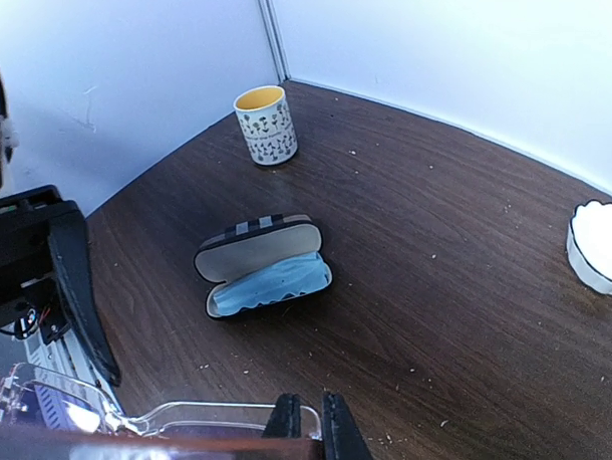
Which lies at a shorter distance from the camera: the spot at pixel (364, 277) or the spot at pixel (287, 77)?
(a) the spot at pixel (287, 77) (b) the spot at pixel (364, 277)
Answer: (b) the spot at pixel (364, 277)
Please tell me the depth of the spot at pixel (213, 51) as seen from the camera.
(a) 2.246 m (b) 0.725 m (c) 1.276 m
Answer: (b) 0.725 m
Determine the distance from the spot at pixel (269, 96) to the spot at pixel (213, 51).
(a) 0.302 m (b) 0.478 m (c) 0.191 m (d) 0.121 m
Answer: (a) 0.302 m
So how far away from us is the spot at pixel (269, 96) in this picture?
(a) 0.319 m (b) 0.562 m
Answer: (b) 0.562 m
